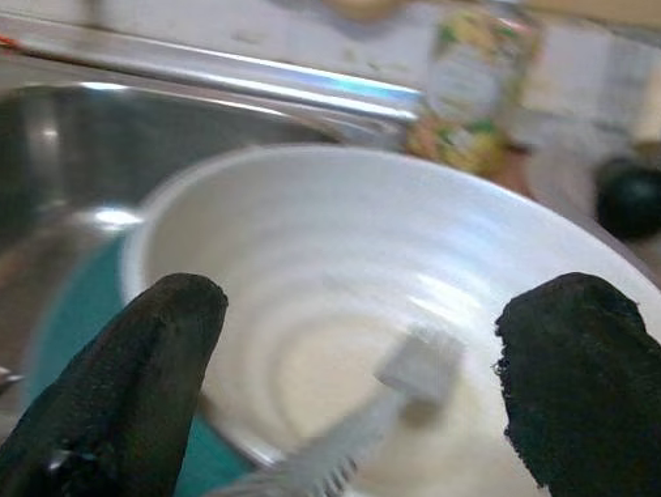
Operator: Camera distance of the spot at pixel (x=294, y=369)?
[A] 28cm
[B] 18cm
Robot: [B]
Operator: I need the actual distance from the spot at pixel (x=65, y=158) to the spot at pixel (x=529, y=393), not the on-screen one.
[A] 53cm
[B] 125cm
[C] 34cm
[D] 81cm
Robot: [A]
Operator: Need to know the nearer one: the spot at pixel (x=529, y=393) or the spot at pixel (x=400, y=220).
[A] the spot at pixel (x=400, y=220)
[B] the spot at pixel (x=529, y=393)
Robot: [B]
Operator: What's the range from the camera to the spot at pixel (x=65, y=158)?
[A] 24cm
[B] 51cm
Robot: [B]
